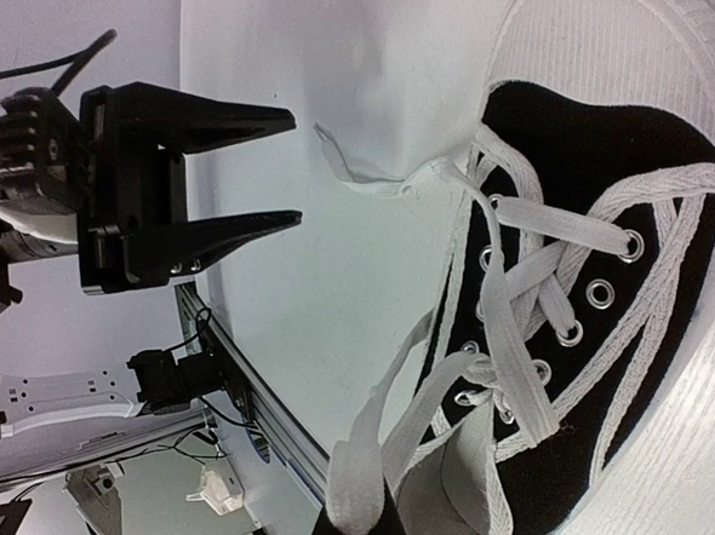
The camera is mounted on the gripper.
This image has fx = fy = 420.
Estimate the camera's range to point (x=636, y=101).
The camera's distance to point (x=636, y=101) comes out to 85 millimeters.
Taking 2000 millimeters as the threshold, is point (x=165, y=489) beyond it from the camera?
No.
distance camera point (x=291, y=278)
Point (x=291, y=278) lies at roughly 363 millimeters from the camera.
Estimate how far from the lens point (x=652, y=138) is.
Point (x=652, y=138) is at a depth of 84 millimeters.
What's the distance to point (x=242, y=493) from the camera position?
The distance from the camera to point (x=242, y=493) is 800 millimeters.
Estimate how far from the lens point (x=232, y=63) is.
Seen from the camera, point (x=232, y=63) lies at a depth of 381 millimeters.
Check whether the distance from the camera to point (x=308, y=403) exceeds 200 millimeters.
Yes.
